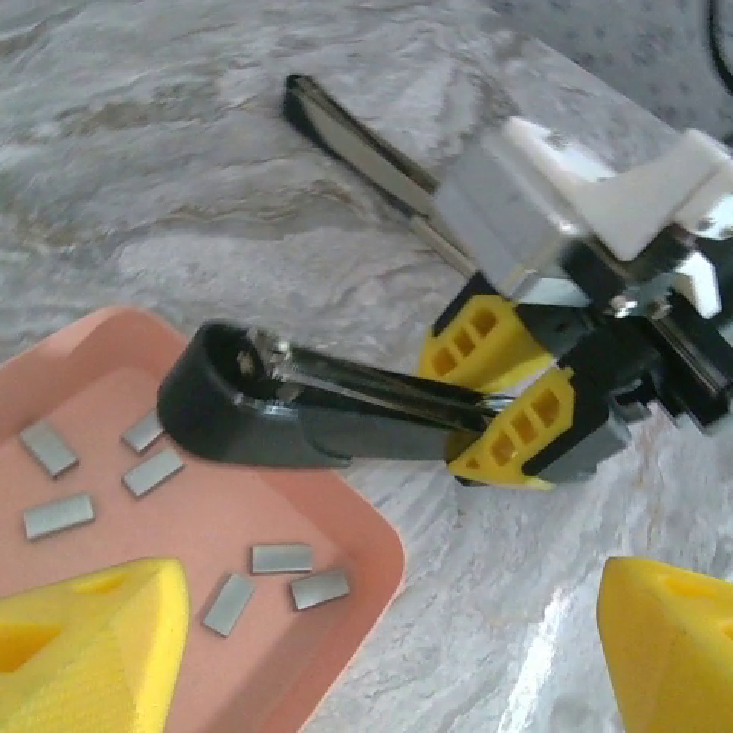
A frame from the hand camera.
Where should a robot be, left or right of the staples seen at x=153, y=472, to push it away from the side edge of the picture it's nearest?
left
If someone crossed the staples seen at x=153, y=472 over to the gripper's opposite side, would it move right or left as seen by the camera?
right
Suppose a depth sensor read the staples seen at x=153, y=472 as exactly as far away as the stapler seen at x=301, y=413, and the reading for the stapler seen at x=301, y=413 was accurate. Was the reading for the staples seen at x=153, y=472 too low or too high?
too low
